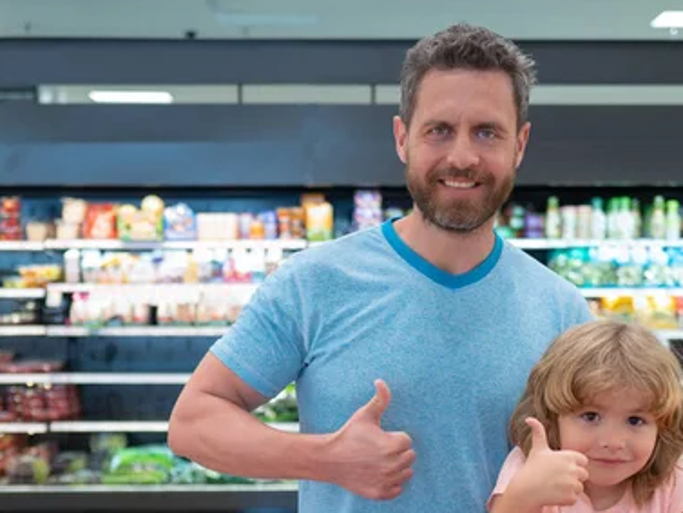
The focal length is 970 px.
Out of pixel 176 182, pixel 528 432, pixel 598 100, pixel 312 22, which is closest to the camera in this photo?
pixel 528 432

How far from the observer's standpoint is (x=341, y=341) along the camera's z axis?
5.39 ft

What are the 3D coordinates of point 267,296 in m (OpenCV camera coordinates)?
(-0.13, 0.07, 1.69)

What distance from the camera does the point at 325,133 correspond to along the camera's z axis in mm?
4909

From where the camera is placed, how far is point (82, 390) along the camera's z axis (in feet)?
17.8

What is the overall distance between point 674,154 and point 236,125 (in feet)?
7.21

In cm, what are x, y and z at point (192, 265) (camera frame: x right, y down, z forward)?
(-78, 5, 522)

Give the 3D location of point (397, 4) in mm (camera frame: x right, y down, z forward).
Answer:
(528, -2341, 9150)

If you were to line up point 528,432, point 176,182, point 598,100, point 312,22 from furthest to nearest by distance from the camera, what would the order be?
point 598,100 → point 312,22 → point 176,182 → point 528,432

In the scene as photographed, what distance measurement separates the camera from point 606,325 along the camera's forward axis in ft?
4.89

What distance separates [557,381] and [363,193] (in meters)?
3.69

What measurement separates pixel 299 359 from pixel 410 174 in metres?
0.38

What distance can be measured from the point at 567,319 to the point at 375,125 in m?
3.24

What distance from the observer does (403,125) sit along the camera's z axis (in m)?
1.69

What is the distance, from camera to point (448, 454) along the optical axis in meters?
1.59

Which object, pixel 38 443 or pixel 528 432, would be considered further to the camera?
pixel 38 443

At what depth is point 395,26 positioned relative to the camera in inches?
402

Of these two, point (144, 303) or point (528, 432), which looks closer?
point (528, 432)

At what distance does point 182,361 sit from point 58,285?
29.8 inches

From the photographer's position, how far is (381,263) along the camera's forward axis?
1683 millimetres

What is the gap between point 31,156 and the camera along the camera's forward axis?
499cm

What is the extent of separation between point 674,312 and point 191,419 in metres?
3.96
